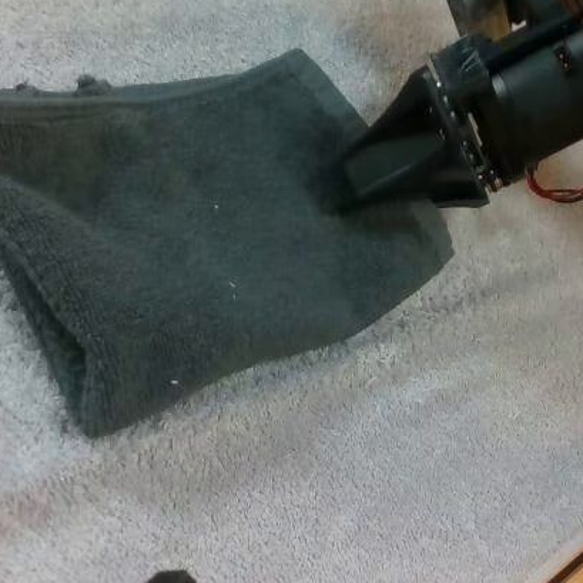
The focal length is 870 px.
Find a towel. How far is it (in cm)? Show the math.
Location: (195, 225)
Opposite edges: (158, 85), (268, 360)
Span in pixels = √((268 − 158)² + (360 − 85)²) = 296 px
Actual span ≈ 13.3 cm
Depth = focal length × actual span / span in pixels = 870 × 13.3 / 296 = 39.1 cm
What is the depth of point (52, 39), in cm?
38.1
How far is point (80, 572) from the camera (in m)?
0.31
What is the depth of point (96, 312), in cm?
32.8
